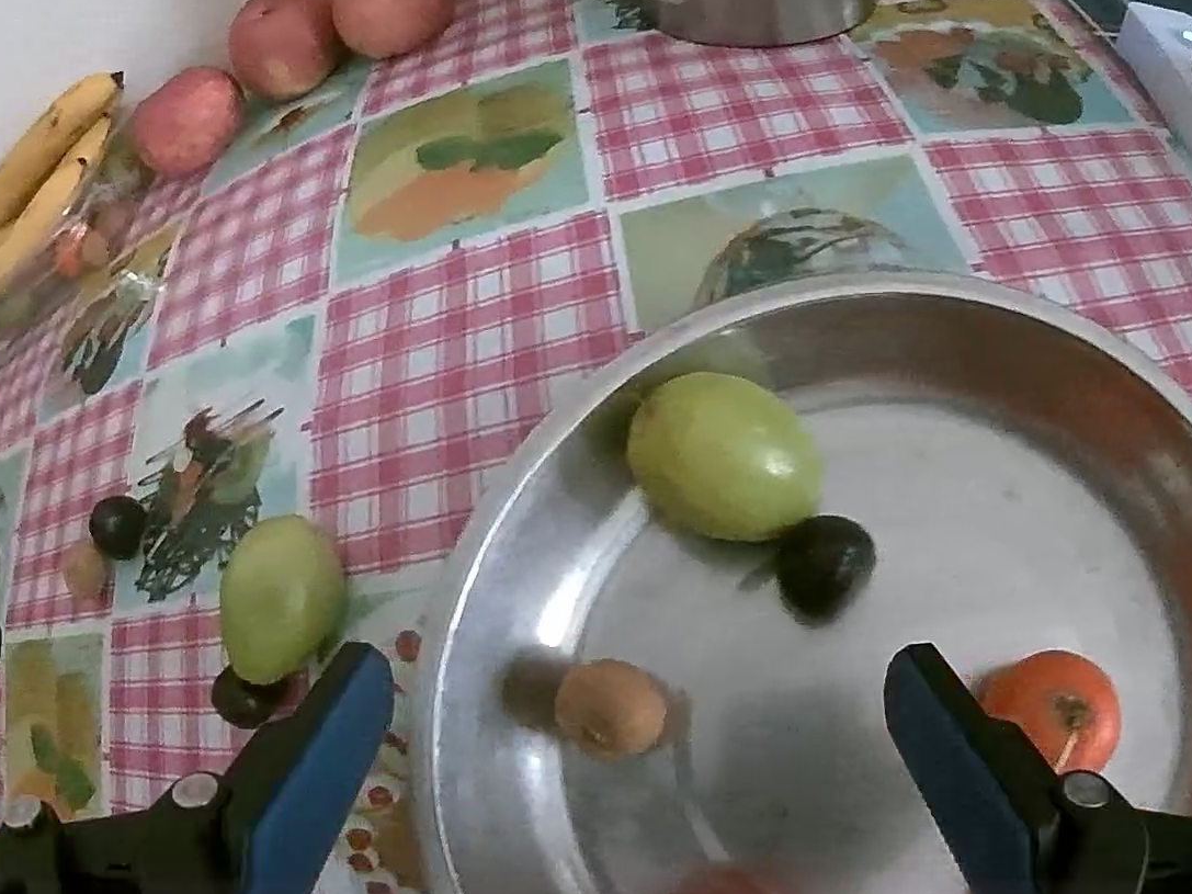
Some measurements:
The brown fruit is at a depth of 15.5 cm.
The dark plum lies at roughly 15.7 cm from the camera.
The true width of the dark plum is 2.7 cm.
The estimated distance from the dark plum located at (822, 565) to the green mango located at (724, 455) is 3.6 cm.
